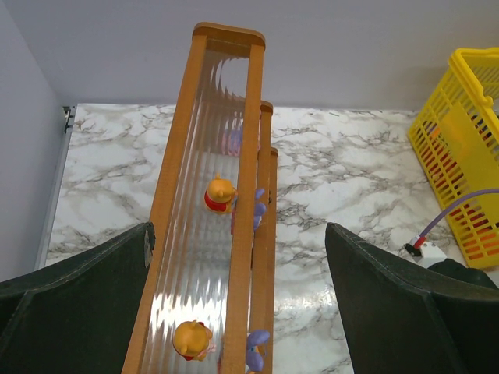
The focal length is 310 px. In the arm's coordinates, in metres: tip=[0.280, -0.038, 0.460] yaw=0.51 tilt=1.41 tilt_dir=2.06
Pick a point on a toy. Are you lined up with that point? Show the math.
Toy: at (192, 344)
Where the gripper would land if lowered straight down: (218, 297)
Offset right in the image ≈ -0.019 m
Offset up in the image ≈ -0.043 m
Image right, in the arm's axes = (cos(yaw), sin(yaw)) = (cos(0.51), sin(0.51)) = (0.873, 0.488)
Image up, in the arm's axes = (-sin(yaw), cos(yaw)) = (-0.488, 0.873)
Move = offset right × image right + offset up × image up = -0.019 × (0.873, 0.488) + (-0.043) × (-0.488, 0.873) = (0.004, -0.047) m
New position = tip + move = (0.280, -0.038) + (0.004, -0.047) = (0.284, -0.085) m
Length of the move = √(0.004² + (-0.047)²) = 0.047 m
Lined up (within 0.02 m)? 0.047 ≥ 0.02, so no
